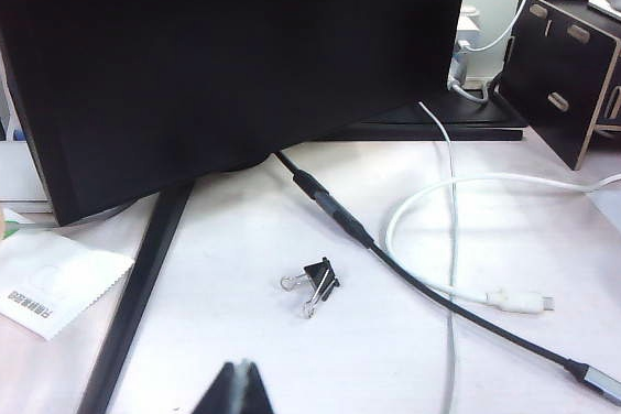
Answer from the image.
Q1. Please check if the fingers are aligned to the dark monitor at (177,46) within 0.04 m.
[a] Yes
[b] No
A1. b

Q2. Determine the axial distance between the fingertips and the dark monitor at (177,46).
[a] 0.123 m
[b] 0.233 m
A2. b

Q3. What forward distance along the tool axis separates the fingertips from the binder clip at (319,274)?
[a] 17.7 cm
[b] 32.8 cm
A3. a

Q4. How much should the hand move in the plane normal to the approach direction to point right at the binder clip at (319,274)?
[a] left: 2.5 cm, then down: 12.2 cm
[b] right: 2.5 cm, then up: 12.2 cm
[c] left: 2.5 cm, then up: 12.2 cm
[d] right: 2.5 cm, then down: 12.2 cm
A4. d

